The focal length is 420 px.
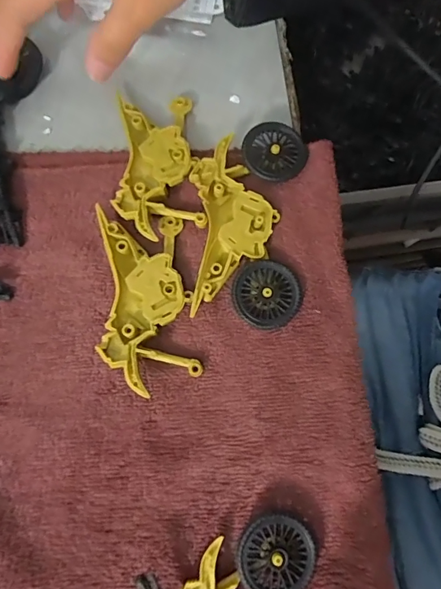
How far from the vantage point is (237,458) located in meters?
0.224

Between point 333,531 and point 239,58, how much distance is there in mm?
290

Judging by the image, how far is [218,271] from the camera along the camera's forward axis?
0.769 feet

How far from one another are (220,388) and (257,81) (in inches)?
7.88

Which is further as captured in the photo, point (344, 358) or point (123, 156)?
point (123, 156)

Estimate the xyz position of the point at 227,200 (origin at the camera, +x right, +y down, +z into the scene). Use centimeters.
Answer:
(0.5, -5.6, 25.0)

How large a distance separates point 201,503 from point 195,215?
0.153m

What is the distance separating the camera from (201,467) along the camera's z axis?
22.4cm

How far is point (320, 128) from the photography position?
49.5 cm

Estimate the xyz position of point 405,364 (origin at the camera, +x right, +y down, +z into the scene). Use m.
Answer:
(0.172, 0.065, 0.387)

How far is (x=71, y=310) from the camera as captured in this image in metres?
0.242

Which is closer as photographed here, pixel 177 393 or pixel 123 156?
pixel 177 393

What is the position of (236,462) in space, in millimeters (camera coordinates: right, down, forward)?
(9, 87, 224)

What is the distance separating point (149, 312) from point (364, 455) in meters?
0.135

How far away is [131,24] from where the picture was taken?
21.9 centimetres

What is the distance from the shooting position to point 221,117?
26.9 centimetres

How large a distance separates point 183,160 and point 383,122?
368mm

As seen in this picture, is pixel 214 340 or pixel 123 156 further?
pixel 123 156

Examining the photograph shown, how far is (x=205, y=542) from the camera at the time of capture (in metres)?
0.216

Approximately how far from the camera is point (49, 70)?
10.97 inches

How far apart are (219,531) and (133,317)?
117 mm
